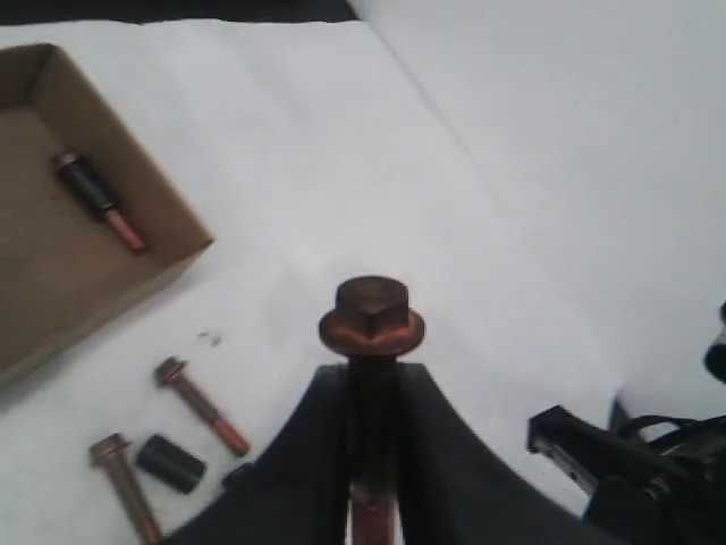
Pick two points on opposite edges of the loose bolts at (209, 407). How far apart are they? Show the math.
Real size ≈ 7.8 cm
Endpoints: (161, 363), (248, 443)
Size in the image = √((248 - 161)² + (443 - 363)²) = 118 px
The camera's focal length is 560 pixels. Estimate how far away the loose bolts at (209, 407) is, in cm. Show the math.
Distance from the camera = focal length × real size / size in the image = 560 × 7.8 / 118 = 37.0 cm
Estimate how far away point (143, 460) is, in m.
0.32
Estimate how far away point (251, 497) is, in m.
0.07
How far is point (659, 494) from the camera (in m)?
0.23
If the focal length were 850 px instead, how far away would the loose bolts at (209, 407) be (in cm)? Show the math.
Distance from the camera = focal length × real size / size in the image = 850 × 7.8 / 118 = 56.2 cm
